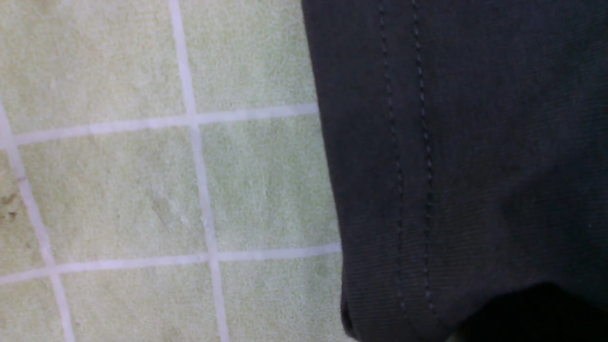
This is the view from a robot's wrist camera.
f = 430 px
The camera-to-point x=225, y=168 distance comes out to 11.6 cm.
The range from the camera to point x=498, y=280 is 9.8 cm.
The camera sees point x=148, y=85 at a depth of 11.2 cm.
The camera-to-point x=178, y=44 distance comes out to 10.9 cm.
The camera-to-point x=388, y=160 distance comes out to 9.4 cm.
